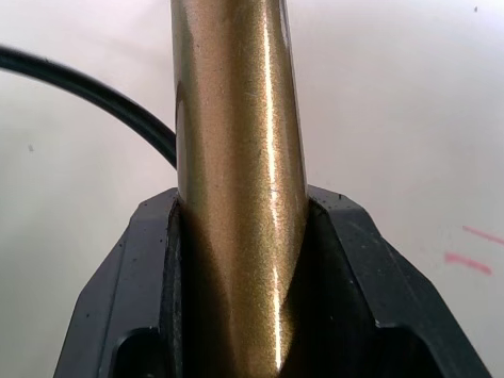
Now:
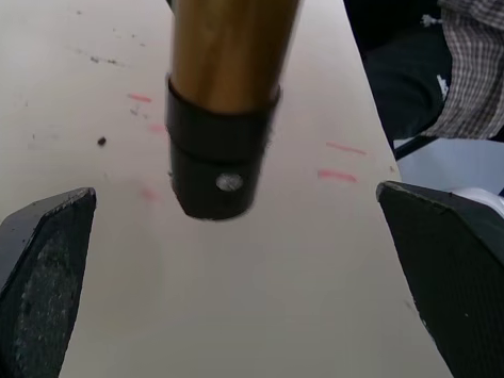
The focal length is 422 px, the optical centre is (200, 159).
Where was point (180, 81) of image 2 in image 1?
moved
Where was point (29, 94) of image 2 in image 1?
hidden
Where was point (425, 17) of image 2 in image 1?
out of view
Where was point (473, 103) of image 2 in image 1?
out of view
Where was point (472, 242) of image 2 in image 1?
on the gripper
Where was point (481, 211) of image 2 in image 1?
on the gripper
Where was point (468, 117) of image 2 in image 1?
out of view
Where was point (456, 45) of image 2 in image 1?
out of view
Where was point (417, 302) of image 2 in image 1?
on the gripper
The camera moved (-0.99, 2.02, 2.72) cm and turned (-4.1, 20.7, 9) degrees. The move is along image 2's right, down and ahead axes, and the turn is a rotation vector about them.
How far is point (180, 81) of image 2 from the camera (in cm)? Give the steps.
Match in image 1: it moved, so can't triangulate
Estimated depth ≈ 7.8 cm
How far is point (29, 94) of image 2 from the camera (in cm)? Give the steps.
Match in image 1: hidden, so can't triangulate
Estimated depth ≈ 15.6 cm
